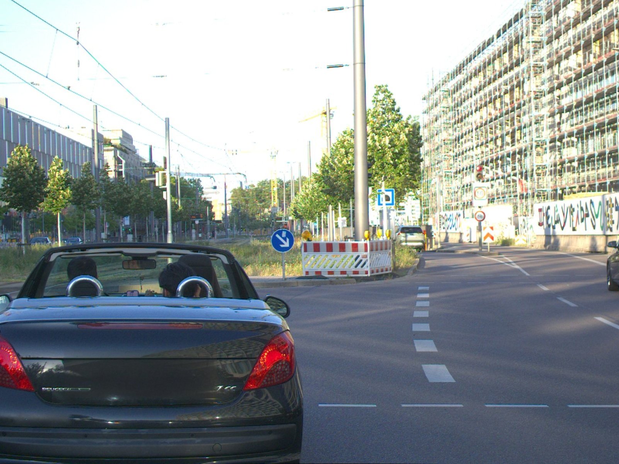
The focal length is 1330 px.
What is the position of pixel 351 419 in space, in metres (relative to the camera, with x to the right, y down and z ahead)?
(0.33, 1.47, 10.46)

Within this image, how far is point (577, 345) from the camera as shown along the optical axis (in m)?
16.8

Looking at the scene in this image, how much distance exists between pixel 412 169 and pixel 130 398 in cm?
3500

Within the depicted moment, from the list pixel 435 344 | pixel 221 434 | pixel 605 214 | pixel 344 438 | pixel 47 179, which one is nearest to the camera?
pixel 221 434

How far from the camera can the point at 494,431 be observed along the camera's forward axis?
32.0 ft

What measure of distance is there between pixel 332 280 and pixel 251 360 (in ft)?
92.3

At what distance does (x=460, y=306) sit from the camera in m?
25.0

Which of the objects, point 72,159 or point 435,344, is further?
point 72,159

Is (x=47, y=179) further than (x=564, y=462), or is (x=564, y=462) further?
(x=47, y=179)

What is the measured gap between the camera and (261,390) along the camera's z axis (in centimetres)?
629

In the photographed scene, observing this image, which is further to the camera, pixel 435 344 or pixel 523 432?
pixel 435 344

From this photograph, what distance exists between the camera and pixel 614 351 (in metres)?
16.2

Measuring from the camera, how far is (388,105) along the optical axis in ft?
136

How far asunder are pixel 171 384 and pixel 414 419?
450 centimetres

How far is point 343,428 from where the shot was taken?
9915 mm

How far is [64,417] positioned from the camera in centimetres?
616

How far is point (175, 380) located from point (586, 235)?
233 feet

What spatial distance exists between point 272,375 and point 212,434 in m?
0.39

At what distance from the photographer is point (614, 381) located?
43.0ft

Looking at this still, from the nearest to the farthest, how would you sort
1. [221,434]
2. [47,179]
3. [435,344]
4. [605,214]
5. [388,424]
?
[221,434] → [388,424] → [435,344] → [47,179] → [605,214]

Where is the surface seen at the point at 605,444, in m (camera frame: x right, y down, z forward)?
(2.08, 1.49, 9.29)

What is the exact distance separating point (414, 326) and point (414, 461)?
458 inches

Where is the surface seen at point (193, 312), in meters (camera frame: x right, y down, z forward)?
(-0.59, 0.41, 6.78)
